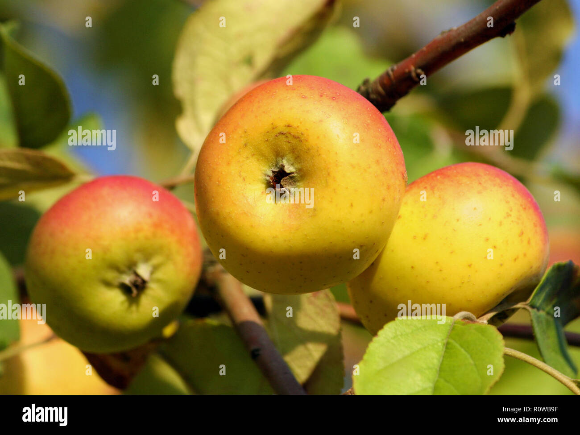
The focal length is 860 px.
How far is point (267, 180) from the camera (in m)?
0.281
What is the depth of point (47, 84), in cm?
41.2
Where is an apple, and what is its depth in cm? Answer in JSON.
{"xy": [290, 169], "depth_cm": 27.8}
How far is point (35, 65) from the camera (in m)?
0.398
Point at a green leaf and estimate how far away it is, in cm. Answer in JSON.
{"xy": [431, 359], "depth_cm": 28.2}
